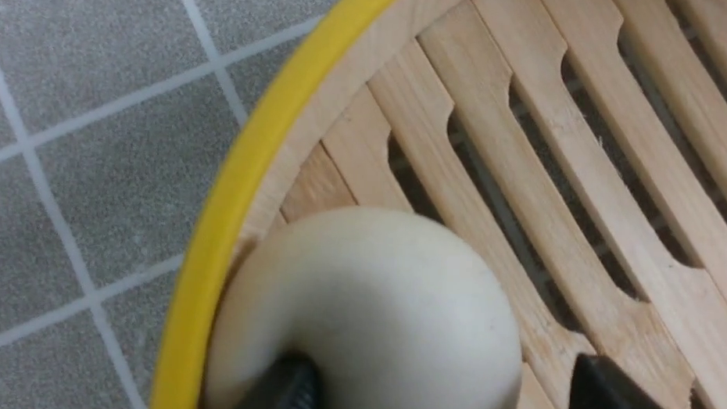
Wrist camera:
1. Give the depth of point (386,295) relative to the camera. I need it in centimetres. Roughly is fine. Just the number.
11
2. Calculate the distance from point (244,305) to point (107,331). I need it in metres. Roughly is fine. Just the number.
0.07
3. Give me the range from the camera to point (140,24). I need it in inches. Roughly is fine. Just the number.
7
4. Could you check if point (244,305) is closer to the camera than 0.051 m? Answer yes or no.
No
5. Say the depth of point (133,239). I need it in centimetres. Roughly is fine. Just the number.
16
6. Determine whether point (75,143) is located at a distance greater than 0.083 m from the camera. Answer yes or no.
Yes
